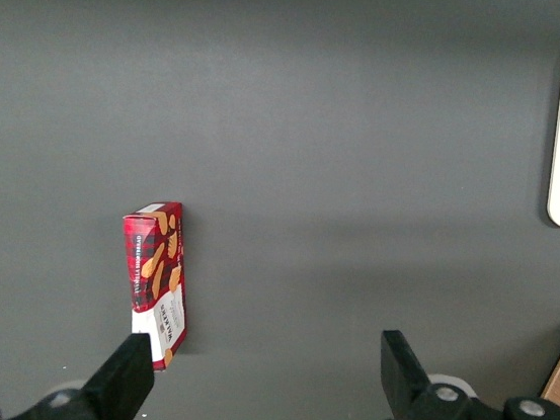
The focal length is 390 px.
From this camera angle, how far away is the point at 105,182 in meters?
0.540

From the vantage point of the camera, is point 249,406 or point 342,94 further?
point 249,406

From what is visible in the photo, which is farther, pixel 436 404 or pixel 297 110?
pixel 297 110

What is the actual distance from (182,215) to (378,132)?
29.0 centimetres

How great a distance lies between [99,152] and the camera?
0.534 meters

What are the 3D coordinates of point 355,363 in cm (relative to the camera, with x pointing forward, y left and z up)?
(58.1, -11.4, -23.0)

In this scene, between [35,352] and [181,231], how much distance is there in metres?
0.285

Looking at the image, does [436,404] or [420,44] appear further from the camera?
[420,44]

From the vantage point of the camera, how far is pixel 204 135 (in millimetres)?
529

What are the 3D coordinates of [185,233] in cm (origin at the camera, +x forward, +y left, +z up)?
(55.2, 13.1, -3.2)

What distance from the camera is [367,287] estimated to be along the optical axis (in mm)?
561

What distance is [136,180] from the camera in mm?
539

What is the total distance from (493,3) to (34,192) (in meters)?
0.660

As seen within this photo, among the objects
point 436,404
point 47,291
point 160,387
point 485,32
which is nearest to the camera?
point 436,404

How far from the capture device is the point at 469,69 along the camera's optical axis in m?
0.510

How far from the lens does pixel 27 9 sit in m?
0.507

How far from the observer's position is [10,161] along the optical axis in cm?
53.7

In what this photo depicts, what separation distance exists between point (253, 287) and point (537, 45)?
0.505 meters

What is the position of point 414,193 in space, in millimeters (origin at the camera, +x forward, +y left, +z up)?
(537, -187, 22)

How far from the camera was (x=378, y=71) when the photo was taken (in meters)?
0.512

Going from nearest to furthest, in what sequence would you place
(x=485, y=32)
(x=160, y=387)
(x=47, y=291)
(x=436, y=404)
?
(x=436, y=404)
(x=485, y=32)
(x=47, y=291)
(x=160, y=387)

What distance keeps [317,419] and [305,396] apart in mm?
44

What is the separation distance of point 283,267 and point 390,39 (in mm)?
338
